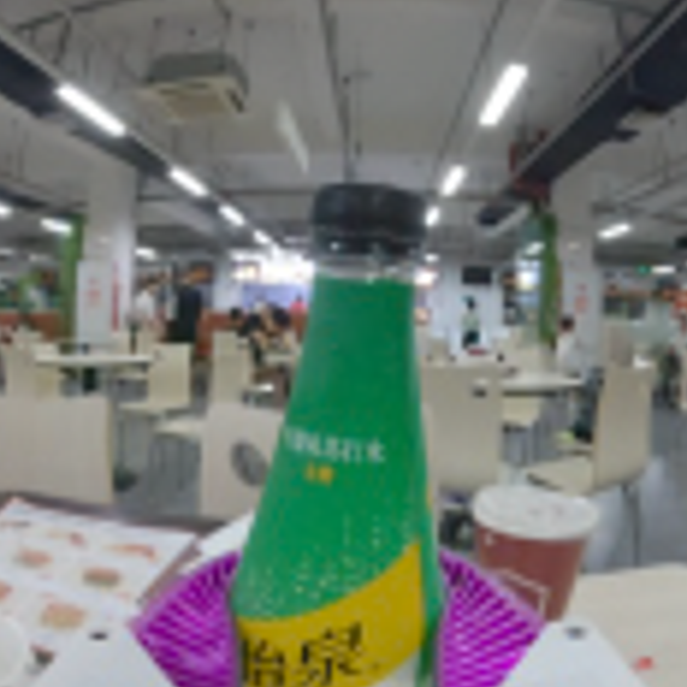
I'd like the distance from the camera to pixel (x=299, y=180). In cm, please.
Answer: 692.6 cm.
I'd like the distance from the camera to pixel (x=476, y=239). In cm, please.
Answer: 707.3 cm.
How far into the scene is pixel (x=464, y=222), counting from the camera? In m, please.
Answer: 7.158 m.
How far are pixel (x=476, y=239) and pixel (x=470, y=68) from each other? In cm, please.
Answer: 316.0 cm.
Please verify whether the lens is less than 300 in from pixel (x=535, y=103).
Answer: Yep.
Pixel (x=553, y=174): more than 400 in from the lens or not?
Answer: Nope.
